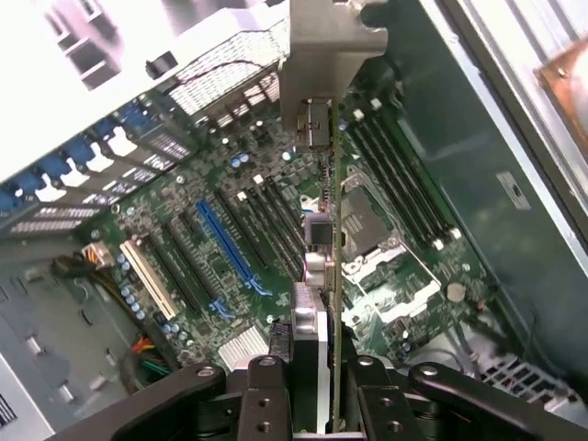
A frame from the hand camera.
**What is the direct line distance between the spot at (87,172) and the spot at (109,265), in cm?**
Around 13.1 cm

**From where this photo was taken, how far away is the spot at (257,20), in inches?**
Around 8.7 in

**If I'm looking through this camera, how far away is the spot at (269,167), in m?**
Around 0.356 m

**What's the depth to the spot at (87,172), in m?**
Around 0.251 m

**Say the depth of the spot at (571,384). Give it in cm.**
Around 32.3 cm

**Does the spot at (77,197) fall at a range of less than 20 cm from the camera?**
No

